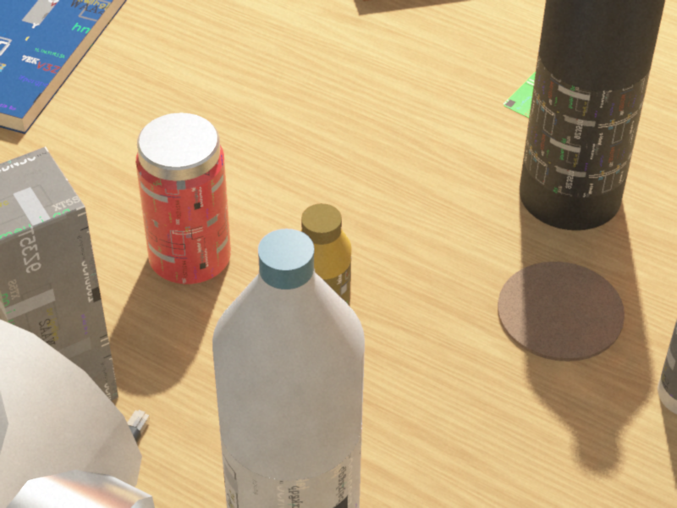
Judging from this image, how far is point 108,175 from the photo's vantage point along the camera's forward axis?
1254mm

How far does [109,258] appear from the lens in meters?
1.19

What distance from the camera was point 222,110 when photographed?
131.1 centimetres

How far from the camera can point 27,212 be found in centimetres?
93.6

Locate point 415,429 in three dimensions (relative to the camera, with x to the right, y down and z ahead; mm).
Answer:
(57, 131, 1077)

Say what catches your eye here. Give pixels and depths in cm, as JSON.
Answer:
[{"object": "box", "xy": [52, 266], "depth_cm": 96.1}, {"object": "coaster", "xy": [560, 311], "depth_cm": 115.0}]

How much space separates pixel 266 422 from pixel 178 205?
31.5 centimetres

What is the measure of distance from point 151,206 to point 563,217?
34.3 centimetres

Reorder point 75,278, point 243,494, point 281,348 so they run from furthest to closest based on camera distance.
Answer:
point 75,278, point 243,494, point 281,348

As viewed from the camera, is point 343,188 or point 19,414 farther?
point 343,188

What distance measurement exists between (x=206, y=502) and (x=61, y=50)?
0.50 metres

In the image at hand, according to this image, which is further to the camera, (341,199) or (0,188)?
(341,199)

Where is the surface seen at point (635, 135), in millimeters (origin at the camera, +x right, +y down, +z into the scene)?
(239, -95, 1166)

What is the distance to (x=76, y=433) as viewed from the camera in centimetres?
53.6

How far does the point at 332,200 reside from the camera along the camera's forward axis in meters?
1.24

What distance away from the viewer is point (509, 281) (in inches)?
46.09

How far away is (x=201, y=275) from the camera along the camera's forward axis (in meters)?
1.16

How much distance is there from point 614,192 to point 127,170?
41.7cm
